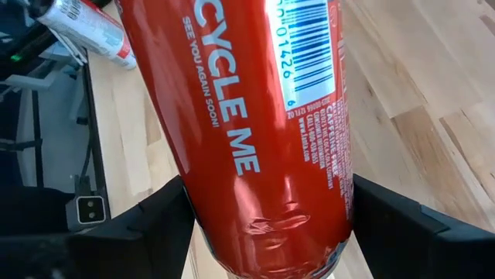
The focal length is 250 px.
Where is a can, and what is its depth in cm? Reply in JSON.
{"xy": [241, 58], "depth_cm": 5.9}
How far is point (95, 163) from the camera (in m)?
0.46
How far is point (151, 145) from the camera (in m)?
0.42
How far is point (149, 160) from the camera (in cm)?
41.6
